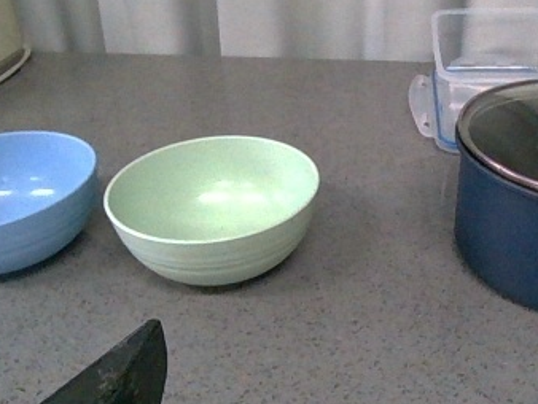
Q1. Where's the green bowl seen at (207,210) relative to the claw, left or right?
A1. Left.

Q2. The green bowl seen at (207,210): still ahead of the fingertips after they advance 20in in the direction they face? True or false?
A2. False.

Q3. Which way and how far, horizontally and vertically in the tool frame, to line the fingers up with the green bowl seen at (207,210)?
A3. Left: 4.8in and down: 6.7in.

